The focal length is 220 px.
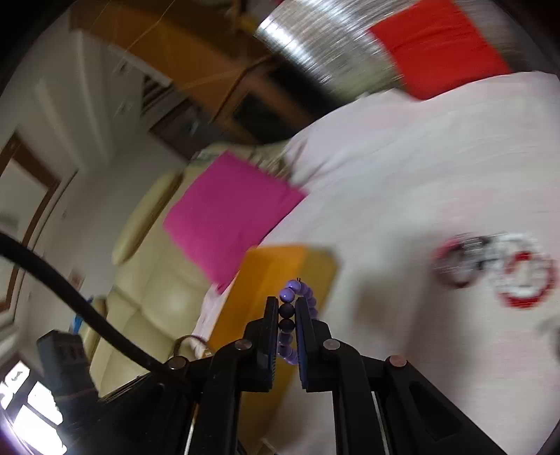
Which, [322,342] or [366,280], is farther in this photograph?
[366,280]

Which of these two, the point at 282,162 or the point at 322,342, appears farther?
the point at 282,162

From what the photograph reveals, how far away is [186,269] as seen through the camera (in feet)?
2.340

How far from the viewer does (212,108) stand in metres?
0.942

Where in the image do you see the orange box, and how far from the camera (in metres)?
(277, 280), 0.417 metres

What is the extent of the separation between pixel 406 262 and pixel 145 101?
465.4 cm

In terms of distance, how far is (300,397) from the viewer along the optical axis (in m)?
0.230

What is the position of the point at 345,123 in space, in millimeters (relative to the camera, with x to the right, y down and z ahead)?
(177, -355, 527)

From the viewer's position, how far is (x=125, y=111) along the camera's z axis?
2.365m

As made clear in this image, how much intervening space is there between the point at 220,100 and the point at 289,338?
113.4cm

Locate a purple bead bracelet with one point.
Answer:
[310, 298]

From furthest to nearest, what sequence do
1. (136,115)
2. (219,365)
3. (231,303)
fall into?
(136,115)
(231,303)
(219,365)

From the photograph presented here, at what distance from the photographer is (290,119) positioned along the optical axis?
0.856 metres

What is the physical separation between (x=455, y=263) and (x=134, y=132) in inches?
200.15

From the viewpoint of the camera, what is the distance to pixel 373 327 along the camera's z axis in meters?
0.216

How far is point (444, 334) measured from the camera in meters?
0.146

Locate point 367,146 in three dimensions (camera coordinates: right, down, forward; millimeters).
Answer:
(210, -252, 469)

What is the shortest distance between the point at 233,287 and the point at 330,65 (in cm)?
97.6

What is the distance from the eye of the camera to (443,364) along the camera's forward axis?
0.130 m
